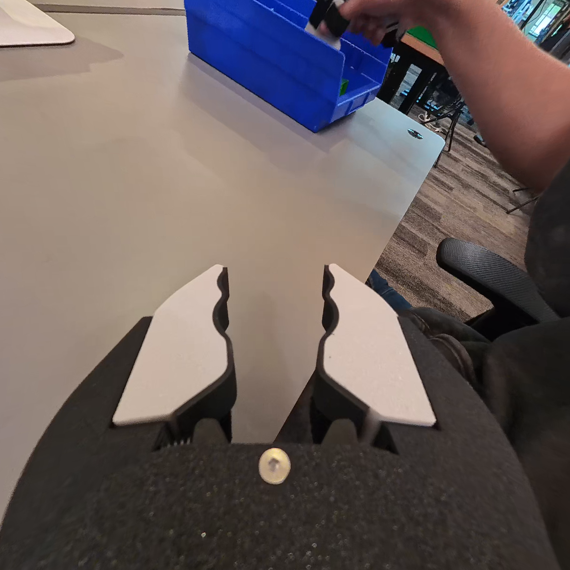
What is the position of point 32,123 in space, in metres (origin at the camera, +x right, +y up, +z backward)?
(-0.241, 0.153, -0.242)

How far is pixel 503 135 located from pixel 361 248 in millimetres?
229

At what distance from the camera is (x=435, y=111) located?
9.505 ft

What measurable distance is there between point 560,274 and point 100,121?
506mm

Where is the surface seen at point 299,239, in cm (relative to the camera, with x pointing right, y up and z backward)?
(1.5, 4.6, -26.8)

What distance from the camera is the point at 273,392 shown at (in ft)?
0.579

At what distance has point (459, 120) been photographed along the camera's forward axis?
350.1 cm

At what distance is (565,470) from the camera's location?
0.583ft

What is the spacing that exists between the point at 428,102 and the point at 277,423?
4.088 m

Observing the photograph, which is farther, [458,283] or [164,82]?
[458,283]

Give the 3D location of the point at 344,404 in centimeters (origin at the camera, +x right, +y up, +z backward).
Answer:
(1.5, -3.1, -6.7)

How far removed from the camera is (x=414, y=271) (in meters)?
1.447

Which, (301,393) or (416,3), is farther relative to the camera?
(416,3)

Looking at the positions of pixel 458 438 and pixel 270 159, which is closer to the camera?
pixel 458 438

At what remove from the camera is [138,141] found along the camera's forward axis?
27.5 cm

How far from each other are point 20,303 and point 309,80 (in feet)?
1.342

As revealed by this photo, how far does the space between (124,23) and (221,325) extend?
0.595 m

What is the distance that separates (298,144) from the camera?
1.237ft

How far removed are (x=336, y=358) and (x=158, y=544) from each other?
54 mm

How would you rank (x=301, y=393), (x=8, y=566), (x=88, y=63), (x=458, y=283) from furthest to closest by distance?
(x=458, y=283)
(x=88, y=63)
(x=301, y=393)
(x=8, y=566)

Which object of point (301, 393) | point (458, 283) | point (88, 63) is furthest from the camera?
point (458, 283)

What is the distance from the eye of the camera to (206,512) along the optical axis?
43 mm

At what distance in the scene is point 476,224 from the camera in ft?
6.541
